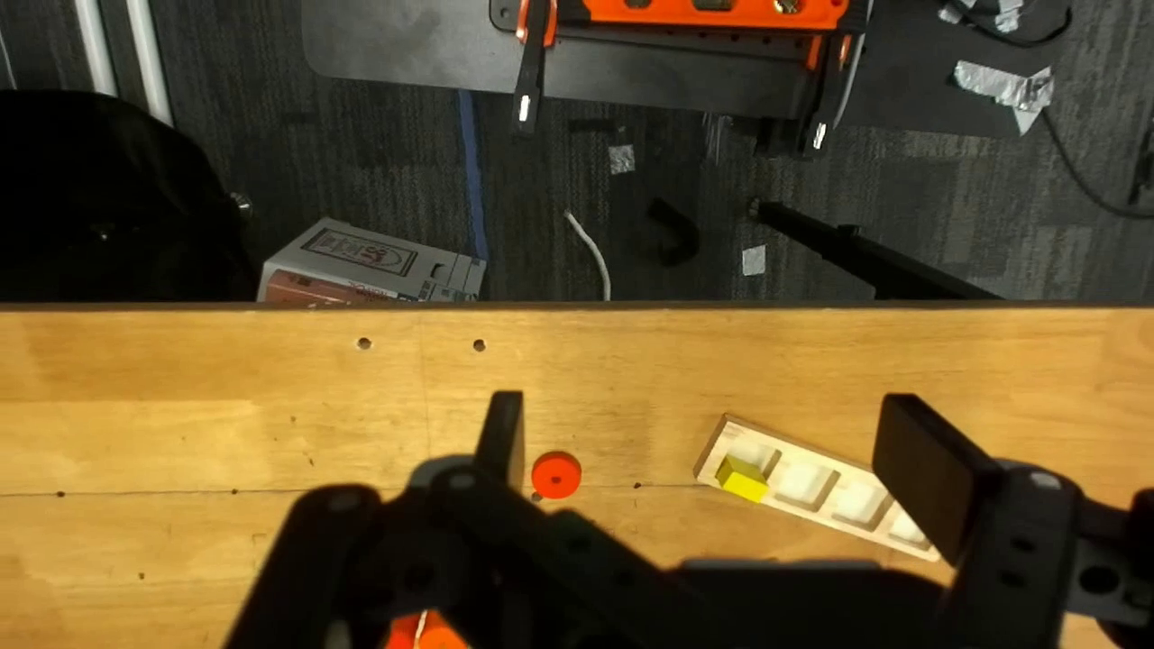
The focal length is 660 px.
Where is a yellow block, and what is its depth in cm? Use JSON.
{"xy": [739, 474], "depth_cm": 47.6}
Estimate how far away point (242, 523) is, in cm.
51.2
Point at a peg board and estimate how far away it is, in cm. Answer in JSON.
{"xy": [827, 489], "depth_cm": 50.7}
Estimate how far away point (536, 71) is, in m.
0.505
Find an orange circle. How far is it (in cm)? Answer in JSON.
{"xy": [554, 467], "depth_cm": 49.3}
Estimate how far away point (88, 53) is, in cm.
118.1
